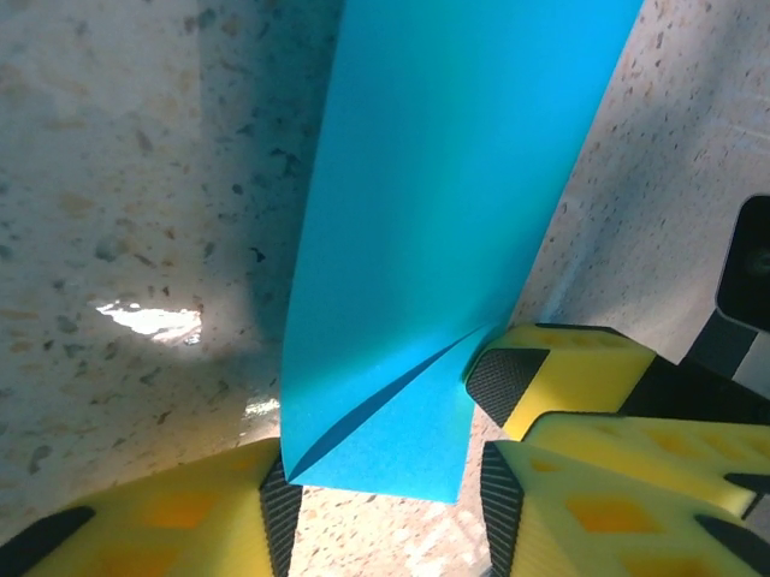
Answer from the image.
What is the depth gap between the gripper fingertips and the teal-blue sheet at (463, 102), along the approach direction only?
About 2.3 cm
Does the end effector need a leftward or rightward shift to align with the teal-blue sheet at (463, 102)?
Right
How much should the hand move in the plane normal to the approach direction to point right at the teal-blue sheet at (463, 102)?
1.3 cm right and 6.4 cm up
